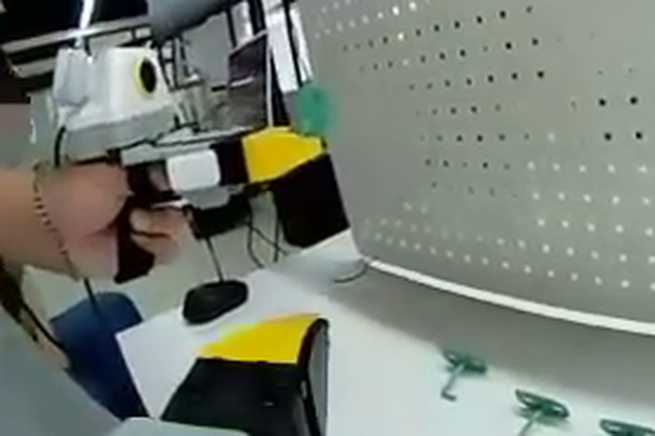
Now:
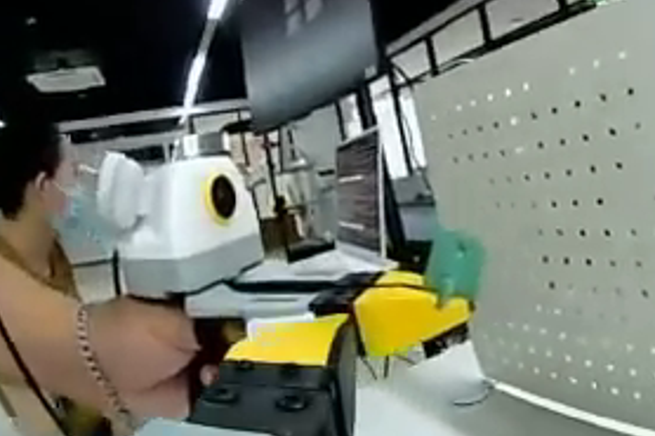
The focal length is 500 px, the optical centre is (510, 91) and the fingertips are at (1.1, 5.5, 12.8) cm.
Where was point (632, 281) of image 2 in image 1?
[505, 178]
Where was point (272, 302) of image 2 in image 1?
[183, 147]
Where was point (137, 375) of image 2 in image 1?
[82, 224]
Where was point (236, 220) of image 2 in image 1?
[157, 94]
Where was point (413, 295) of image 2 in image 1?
[288, 137]
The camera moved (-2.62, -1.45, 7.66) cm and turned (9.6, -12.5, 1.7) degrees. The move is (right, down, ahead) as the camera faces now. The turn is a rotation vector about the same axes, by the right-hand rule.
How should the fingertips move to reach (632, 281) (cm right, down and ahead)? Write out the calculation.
Match in image 1: (505, 178)
Lens distortion: too large to triangulate
Depth by eye ≈ 36.0 cm
Right of the camera ≈ 9.5 cm
Down from the camera ≈ 14.7 cm
From the fingertips = (right, down, depth) - fingertips = (9.5, 14.7, 36.0) - (1.1, 5.5, 12.8) = (8.4, 9.2, 23.2) cm
Between the fingers? no
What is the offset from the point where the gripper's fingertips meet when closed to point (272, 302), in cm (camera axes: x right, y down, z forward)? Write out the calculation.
Match in image 1: (183, 147)
Lens distortion: too large to triangulate
Depth by eye ≈ 18.9 cm
Right of the camera ≈ -10.6 cm
Down from the camera ≈ 9.4 cm
From the fingertips = (right, down, depth) - fingertips = (-10.6, 9.4, 18.9) - (1.1, 5.5, 12.8) = (-11.7, 3.9, 6.1) cm
Between the fingers? no
